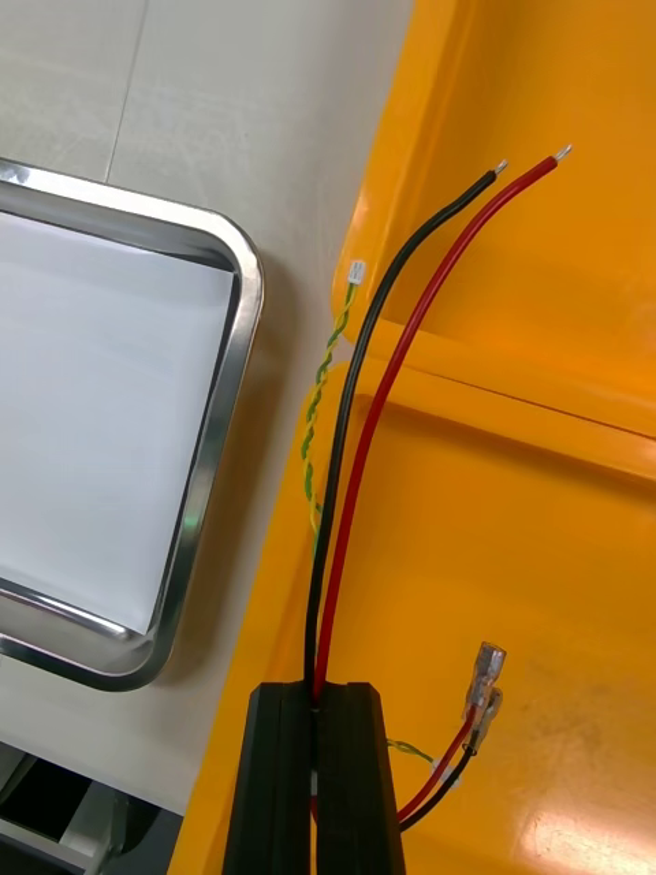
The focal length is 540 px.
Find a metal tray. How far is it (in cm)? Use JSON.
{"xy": [212, 450], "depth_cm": 26.8}
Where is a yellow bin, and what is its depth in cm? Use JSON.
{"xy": [548, 548], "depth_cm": 27.8}
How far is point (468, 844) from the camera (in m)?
0.298
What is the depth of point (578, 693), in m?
0.282
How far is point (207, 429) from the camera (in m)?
0.268
